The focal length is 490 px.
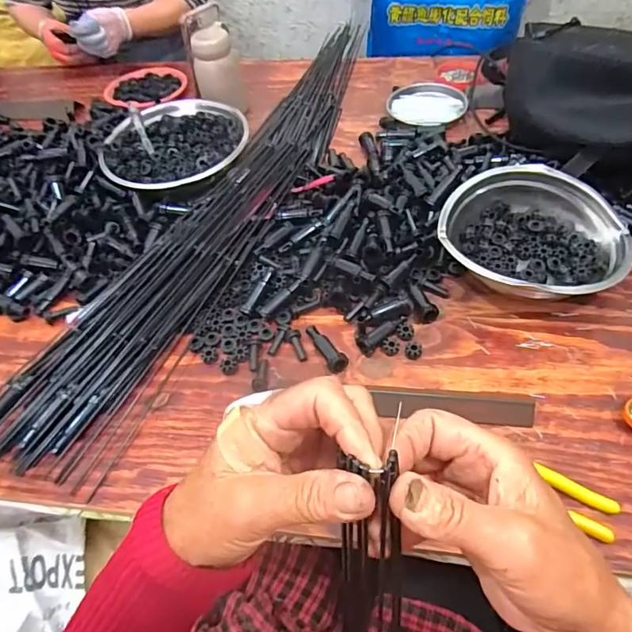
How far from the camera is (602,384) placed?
51.1 centimetres

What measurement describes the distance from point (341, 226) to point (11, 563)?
2.511 ft

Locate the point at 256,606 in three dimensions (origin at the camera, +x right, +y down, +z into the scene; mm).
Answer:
(-64, 311, 541)

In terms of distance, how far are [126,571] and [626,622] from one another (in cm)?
23.5

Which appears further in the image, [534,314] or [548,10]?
[548,10]

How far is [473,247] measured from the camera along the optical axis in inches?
23.77

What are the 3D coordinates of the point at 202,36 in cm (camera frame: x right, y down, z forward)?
(-19.4, -47.8, 83.7)

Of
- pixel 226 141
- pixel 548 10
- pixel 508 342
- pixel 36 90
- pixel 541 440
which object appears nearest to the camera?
pixel 541 440

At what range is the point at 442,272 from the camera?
24.50 inches

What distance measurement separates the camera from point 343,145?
839 millimetres

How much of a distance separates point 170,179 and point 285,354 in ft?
1.085

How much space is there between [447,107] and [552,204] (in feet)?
1.006

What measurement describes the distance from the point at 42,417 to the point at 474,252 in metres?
0.523

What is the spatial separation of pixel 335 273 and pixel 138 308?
9.51 inches

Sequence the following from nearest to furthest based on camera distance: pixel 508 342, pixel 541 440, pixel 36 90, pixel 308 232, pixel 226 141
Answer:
pixel 541 440 → pixel 508 342 → pixel 308 232 → pixel 226 141 → pixel 36 90

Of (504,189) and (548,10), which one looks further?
(548,10)

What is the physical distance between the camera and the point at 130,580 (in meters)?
0.255

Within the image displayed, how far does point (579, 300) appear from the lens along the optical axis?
578mm

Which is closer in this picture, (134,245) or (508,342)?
(508,342)

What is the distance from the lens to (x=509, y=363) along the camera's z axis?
536 millimetres

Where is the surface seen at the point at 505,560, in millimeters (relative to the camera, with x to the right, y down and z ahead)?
(81, 103, 210)

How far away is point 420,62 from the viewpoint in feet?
3.283

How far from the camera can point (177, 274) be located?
2.025 ft
